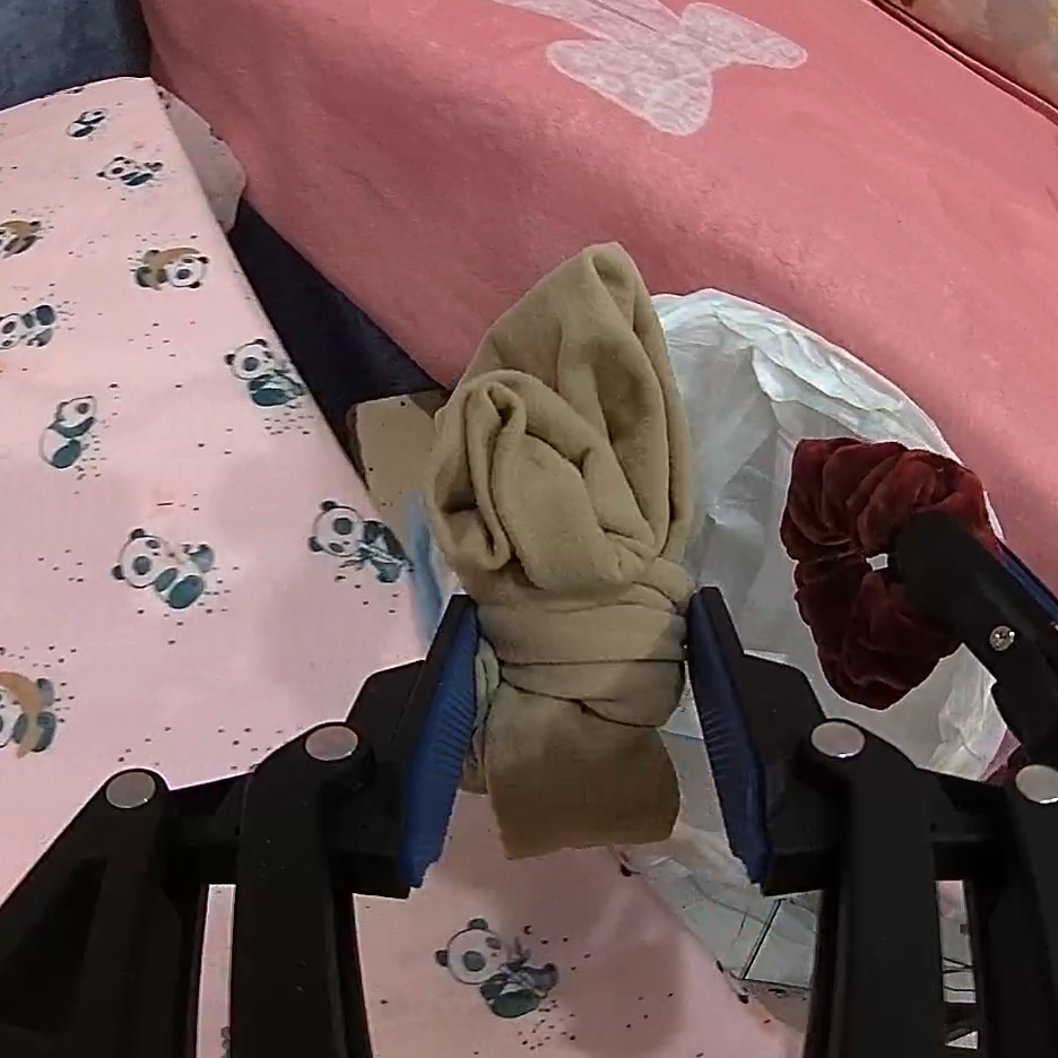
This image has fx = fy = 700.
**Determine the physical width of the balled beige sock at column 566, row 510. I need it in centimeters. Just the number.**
4.2

